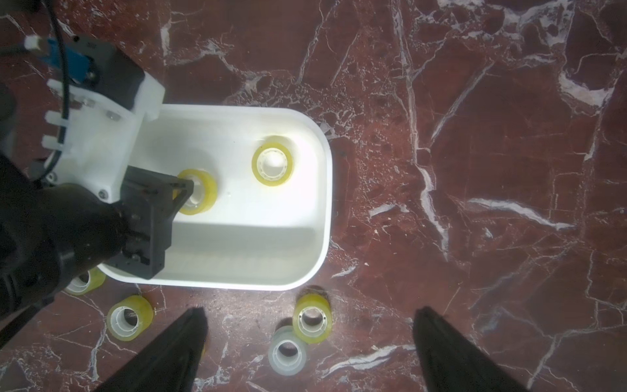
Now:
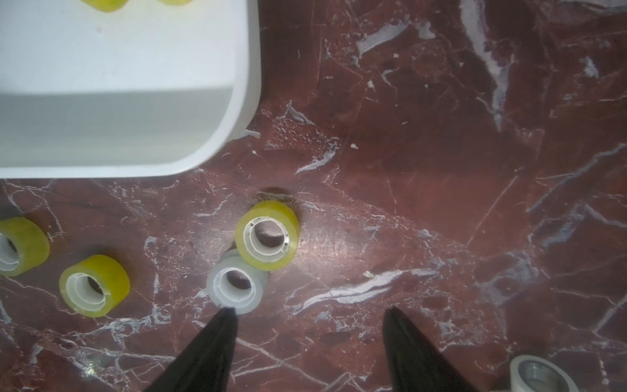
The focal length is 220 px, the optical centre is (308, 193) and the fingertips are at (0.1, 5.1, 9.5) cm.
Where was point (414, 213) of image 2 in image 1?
[402, 306]
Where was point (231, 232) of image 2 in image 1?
[285, 314]
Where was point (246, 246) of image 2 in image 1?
[298, 325]
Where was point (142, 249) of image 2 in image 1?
[220, 323]
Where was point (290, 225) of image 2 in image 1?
[327, 312]
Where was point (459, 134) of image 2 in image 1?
[425, 261]
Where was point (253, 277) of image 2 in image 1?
[301, 347]
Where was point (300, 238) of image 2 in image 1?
[332, 320]
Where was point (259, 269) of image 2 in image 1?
[305, 342]
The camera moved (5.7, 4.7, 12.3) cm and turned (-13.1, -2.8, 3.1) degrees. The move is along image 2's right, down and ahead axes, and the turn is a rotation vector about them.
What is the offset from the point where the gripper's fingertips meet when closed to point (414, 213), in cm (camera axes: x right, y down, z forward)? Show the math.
Match in image 1: (402, 306)
Lens distortion: small, but non-square pixels can throw off triangulation
Estimated depth: about 17.2 cm
Right of the camera = (x - centre x) * depth / focal length = (414 - 308) * 17.2 / 220 = 8.3 cm
Down from the camera = (y - centre y) * depth / focal length = (213 - 193) * 17.2 / 220 = 1.6 cm
From the fingertips = (right, down, depth) - fingertips = (8.3, 1.6, 17.2) - (0.1, 5.1, 9.5) = (8.2, -3.5, 7.7) cm
Would the fingertips close on that exact spot? no
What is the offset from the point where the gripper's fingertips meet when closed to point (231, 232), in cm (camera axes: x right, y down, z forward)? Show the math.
Match in image 1: (285, 314)
Lens distortion: small
Without the rotation = (285, 314) rotated by (13.1, 2.8, -3.1) degrees = (302, 255)
Parallax in x = 302 - 231 = 71 px
Pixels from centre = 302 - 308 = -6 px
Depth = (focal length * move right - pixels from centre * move ahead) / parallax = (220 * 5.7 - (-6) * 12.3) / 71 = (1254 - (-73.8)) / 71 = 1327.8 / 71 = 18.7 cm
Right of the camera: about -6.5 cm
Down from the camera: about 3.1 cm
From the fingertips = (right, down, depth) - fingertips = (-6.5, 3.1, 18.7) - (0.1, 5.1, 9.5) = (-6.6, -2.0, 9.2) cm
Would the fingertips close on that exact spot? no
